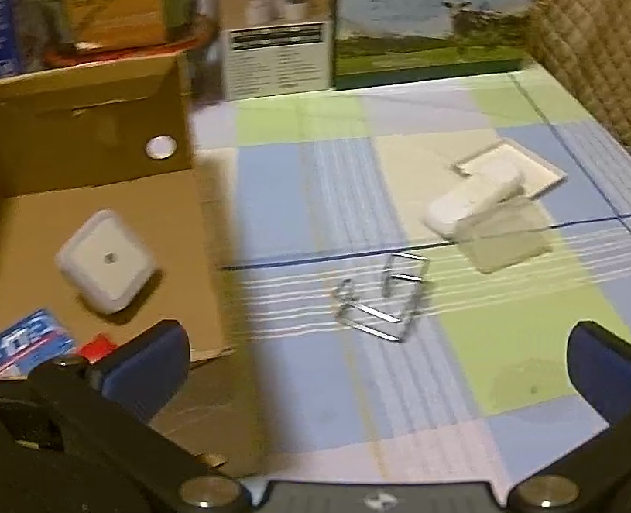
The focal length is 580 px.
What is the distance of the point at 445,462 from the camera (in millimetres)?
347

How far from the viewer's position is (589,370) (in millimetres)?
115

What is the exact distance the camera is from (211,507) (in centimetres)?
6.3

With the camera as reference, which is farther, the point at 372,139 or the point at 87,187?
the point at 372,139

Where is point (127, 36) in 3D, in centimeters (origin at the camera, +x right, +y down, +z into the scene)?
(-20.6, -22.7, 56.3)

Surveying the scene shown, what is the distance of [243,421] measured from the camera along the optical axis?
11.56 inches

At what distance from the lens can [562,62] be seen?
81.7cm

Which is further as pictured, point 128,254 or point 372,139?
point 372,139

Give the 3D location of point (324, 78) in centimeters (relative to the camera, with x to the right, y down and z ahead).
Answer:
(0.8, -21.6, 68.1)

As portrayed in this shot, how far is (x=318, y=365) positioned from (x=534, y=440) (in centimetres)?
15.9

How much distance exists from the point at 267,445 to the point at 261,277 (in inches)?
6.04

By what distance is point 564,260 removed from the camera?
478mm

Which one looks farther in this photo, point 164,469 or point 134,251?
point 134,251

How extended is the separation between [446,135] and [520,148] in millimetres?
85

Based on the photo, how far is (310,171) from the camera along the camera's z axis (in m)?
0.574

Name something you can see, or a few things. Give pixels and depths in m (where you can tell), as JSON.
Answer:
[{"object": "checked tablecloth", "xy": [512, 346], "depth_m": 0.413}, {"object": "white oblong gadget", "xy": [475, 201], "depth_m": 0.506}, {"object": "flat white lid", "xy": [510, 166], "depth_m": 0.535}, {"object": "bent metal wire rack", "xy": [392, 293]}]

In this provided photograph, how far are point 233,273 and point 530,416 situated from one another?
256mm

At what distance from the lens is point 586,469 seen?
2.54 inches
